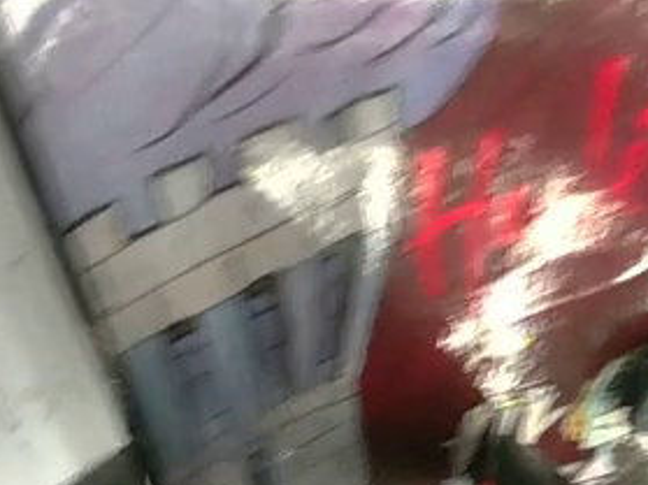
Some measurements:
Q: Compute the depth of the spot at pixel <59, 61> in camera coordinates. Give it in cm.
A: About 9.2 cm from the camera.
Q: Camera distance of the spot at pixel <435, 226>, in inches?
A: That's 4.6 in.
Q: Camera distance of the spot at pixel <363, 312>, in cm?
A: 12.0 cm.
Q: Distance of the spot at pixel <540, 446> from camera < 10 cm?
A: nope
